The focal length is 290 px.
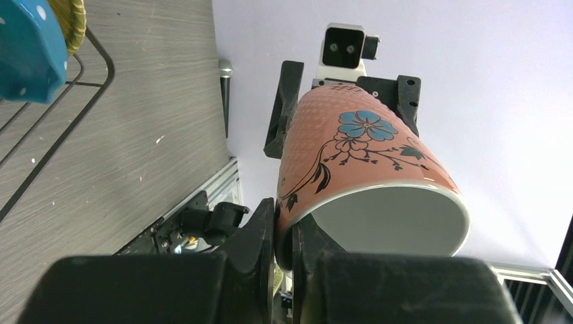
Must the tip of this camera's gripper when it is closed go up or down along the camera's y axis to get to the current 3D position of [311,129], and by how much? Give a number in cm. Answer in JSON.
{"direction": "up", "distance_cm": 3.4}

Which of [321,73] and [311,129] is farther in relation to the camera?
[321,73]

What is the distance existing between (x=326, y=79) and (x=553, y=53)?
2.110 ft

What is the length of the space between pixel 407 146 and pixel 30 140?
16.95 inches

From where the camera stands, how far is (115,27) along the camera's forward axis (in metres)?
0.46

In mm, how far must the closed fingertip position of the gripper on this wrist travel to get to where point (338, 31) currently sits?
232

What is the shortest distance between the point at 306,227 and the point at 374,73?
723 mm

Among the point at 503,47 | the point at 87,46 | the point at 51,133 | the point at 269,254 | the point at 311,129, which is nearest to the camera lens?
the point at 269,254

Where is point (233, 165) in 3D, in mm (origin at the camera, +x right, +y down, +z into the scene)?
(-167, 10, 916)

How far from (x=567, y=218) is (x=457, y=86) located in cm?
46.5

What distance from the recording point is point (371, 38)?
12.26 inches

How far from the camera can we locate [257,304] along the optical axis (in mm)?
68

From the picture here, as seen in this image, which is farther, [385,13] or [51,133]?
[385,13]

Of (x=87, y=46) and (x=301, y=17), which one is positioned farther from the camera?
(x=301, y=17)

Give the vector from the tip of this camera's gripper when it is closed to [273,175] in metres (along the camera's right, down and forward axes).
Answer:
(-0.039, 0.023, 0.777)

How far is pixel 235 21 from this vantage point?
0.78 metres

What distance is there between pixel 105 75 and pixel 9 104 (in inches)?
5.57

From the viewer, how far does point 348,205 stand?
0.15 m

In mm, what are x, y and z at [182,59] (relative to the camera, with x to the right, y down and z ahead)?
(-228, -226, 634)

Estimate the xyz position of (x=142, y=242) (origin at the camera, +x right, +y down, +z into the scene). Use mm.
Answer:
(-272, 151, 546)

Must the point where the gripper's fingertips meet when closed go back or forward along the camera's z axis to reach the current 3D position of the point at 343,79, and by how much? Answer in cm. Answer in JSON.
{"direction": "forward", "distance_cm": 17.3}

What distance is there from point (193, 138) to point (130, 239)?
10.68 inches

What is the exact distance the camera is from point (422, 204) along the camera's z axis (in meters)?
0.13

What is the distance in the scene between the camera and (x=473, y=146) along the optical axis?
74.8 cm

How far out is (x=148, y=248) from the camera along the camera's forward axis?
562 millimetres

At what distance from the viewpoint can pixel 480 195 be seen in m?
0.79

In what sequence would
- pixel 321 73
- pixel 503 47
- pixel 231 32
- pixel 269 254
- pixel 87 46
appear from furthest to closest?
pixel 231 32 → pixel 503 47 → pixel 87 46 → pixel 321 73 → pixel 269 254
